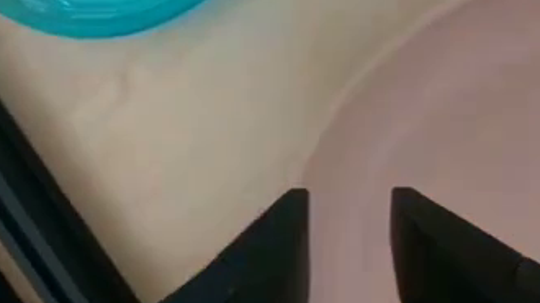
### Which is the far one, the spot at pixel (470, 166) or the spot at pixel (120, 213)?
spot at pixel (120, 213)

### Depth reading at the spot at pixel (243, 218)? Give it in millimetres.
186

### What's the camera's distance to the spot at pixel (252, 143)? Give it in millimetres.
177

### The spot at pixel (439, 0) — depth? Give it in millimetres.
145

